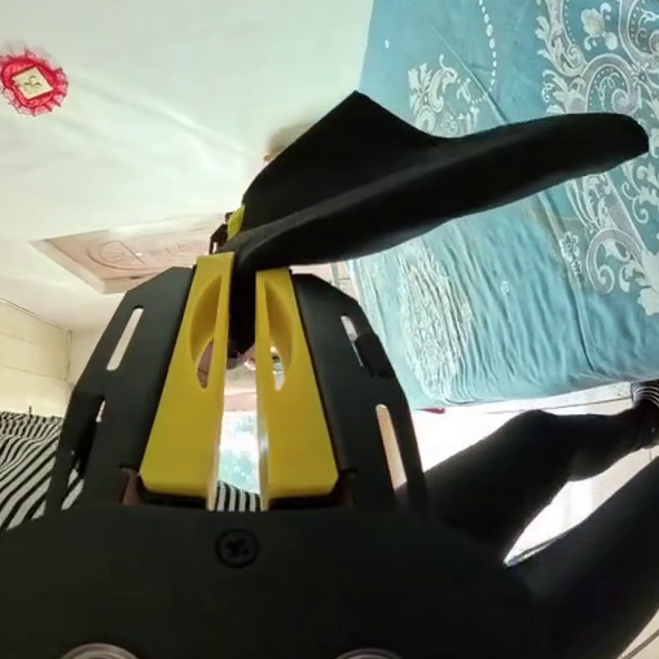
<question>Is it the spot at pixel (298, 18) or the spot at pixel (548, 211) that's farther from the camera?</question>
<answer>spot at pixel (298, 18)</answer>
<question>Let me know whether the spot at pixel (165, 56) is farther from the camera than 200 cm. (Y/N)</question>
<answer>N.</answer>
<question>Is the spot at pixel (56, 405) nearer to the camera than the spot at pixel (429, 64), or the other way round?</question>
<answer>spot at pixel (429, 64)</answer>
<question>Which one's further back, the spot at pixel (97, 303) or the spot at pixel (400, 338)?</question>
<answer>spot at pixel (97, 303)</answer>
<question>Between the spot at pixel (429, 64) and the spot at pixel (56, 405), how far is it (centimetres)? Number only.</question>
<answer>483.9</answer>
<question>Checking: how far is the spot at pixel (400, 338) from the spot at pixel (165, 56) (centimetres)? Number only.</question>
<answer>132.8</answer>
